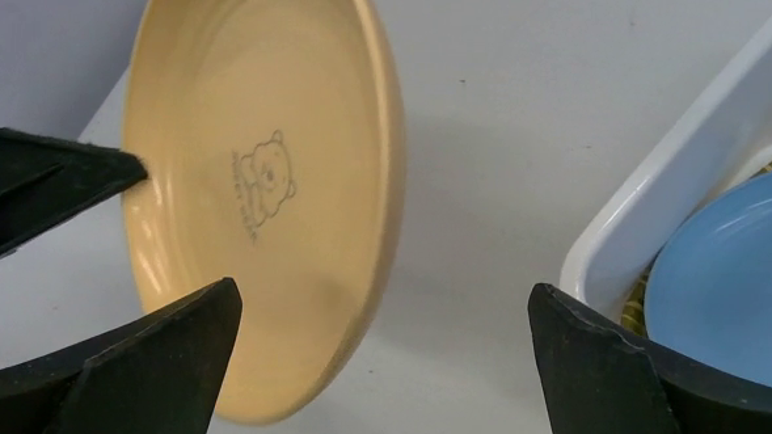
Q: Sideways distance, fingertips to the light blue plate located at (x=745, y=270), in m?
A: Looks like 0.222 meters to the right.
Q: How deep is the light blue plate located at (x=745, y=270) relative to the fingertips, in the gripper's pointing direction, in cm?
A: Something like 10.8 centimeters.
